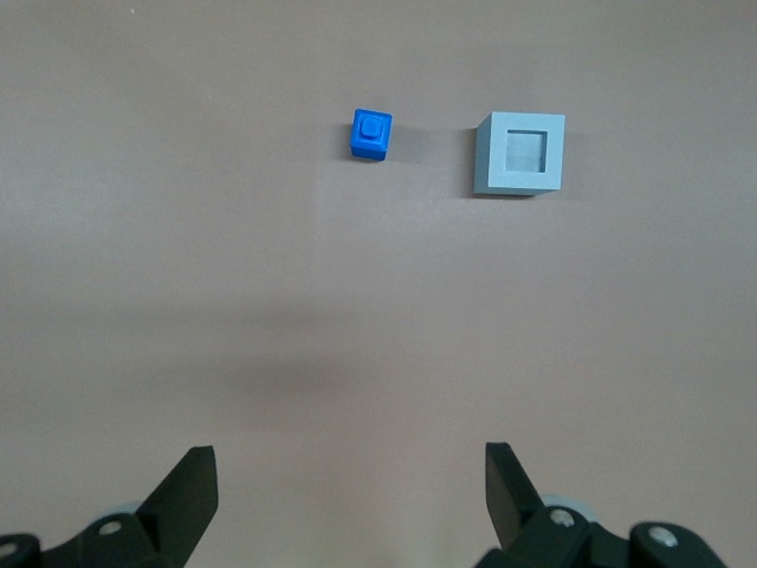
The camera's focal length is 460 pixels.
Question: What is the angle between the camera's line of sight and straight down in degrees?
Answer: 5 degrees

